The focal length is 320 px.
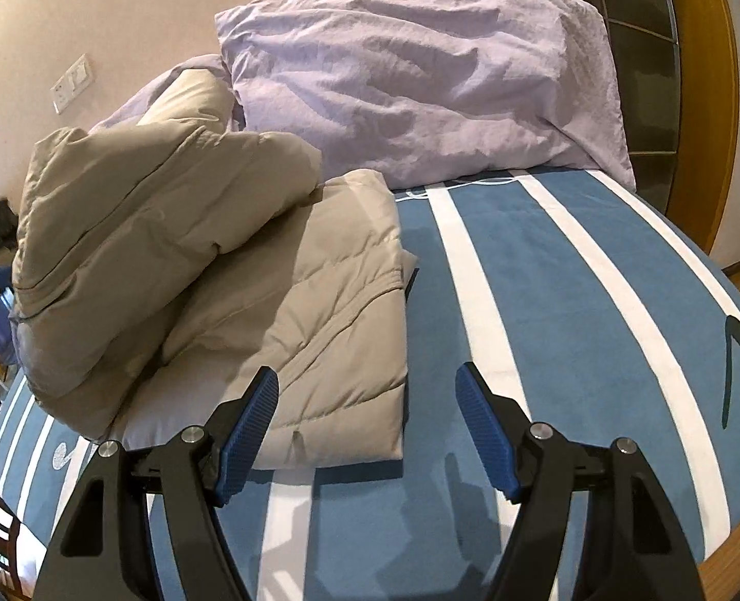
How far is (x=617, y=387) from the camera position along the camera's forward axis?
0.495 feet

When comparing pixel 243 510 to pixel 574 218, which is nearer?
pixel 243 510

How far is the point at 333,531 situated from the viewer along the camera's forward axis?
137 millimetres

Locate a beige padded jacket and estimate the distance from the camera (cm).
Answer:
(287, 304), 18.1 cm

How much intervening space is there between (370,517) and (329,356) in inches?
3.62

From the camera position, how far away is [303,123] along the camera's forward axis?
369 mm

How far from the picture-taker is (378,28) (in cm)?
30.4

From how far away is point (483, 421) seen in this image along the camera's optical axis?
0.285 feet

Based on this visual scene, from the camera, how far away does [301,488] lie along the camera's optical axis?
0.160m

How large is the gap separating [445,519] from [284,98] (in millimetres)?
482

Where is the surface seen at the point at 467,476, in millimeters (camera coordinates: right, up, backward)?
(52, -95, -145)

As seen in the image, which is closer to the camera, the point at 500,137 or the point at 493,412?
the point at 493,412

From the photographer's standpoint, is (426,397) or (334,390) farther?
(426,397)

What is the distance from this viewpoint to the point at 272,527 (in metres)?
0.142

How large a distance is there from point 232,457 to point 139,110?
1.929 feet

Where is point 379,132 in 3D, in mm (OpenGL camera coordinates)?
(12, 216, -368)

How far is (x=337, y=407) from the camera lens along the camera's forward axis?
0.481ft

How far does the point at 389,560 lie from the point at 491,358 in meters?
0.141
